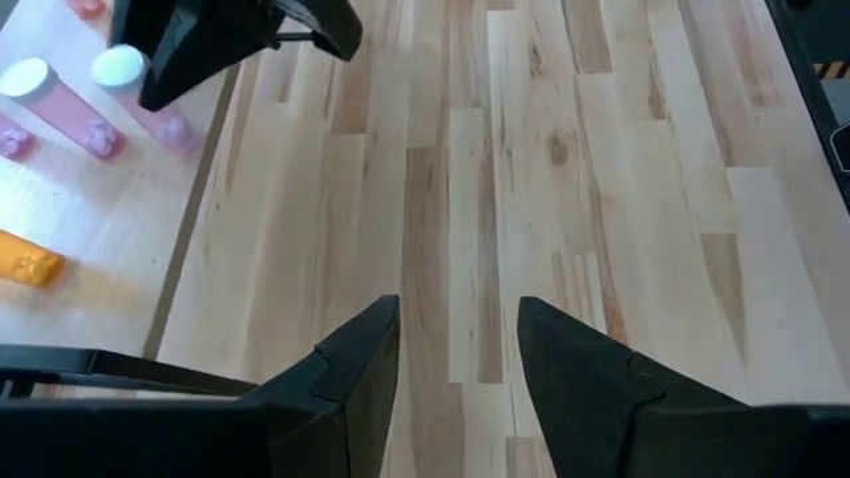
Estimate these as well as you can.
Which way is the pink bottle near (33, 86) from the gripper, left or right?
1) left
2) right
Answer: 1)
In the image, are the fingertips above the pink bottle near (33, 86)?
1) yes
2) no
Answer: 2)
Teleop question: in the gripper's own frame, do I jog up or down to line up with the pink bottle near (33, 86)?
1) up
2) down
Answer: 1)
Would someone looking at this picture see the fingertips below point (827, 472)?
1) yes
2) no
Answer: 2)
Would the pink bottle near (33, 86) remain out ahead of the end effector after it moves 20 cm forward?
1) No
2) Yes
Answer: 1)
